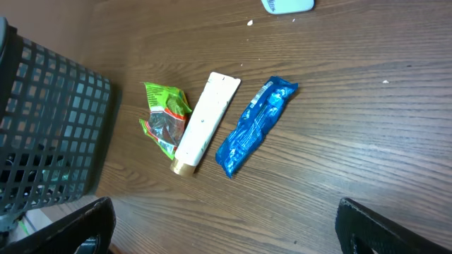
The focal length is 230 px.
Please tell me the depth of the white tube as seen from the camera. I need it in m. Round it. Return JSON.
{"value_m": 0.45}
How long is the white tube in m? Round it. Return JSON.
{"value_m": 0.22}
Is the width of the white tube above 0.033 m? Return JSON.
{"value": true}
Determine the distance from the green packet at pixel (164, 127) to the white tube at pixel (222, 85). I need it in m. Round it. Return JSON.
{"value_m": 0.15}
